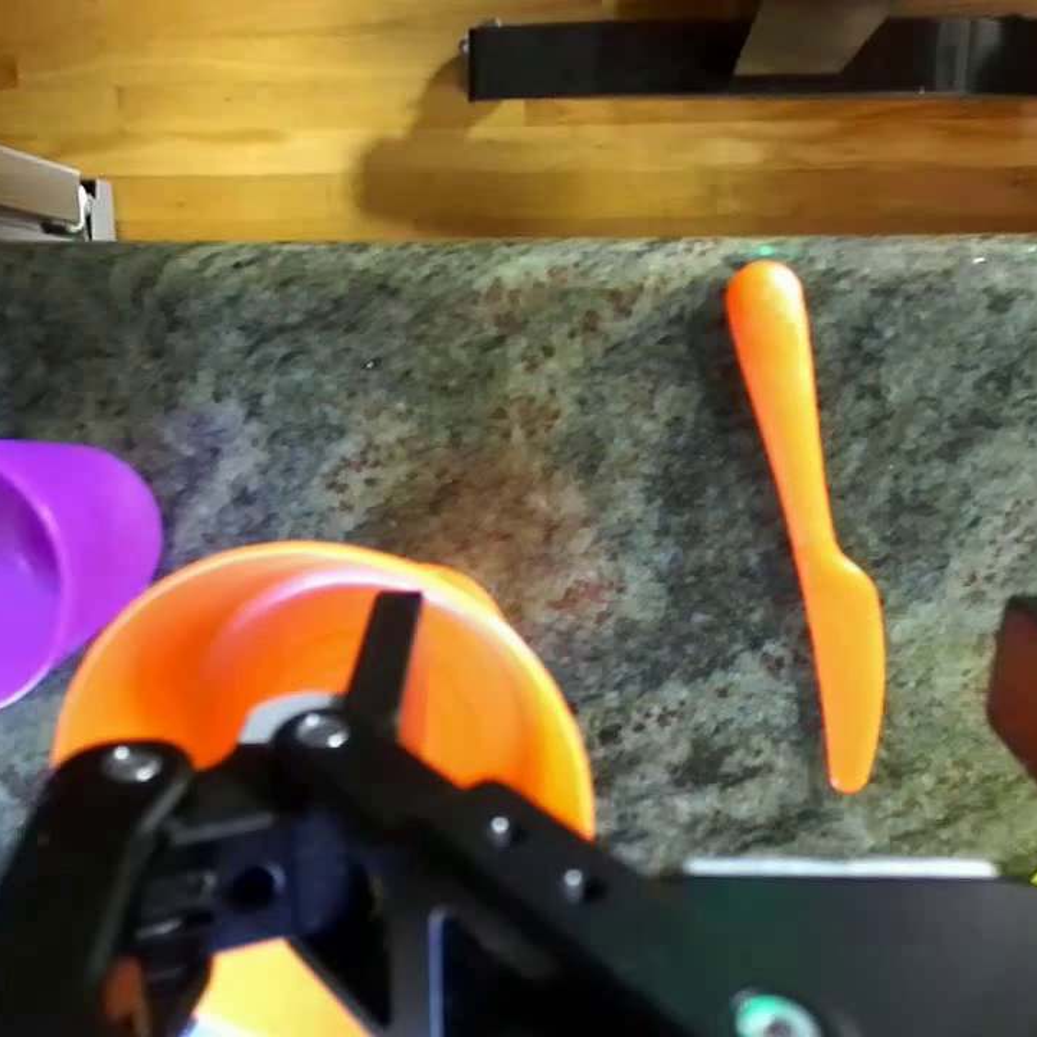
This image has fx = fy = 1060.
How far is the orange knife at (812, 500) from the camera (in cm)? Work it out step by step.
True size ~ 16.7 cm
Opposite edges: (760, 261), (872, 769)
Size in pixels = sqrt((872 - 760)**2 + (769 - 261)**2) = 520 px
Distance = focal length * true size / size in pixels = 1060 * 16.7 / 520 = 34.0 cm
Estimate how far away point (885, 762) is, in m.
0.35
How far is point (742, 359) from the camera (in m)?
0.33
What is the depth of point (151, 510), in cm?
34.7
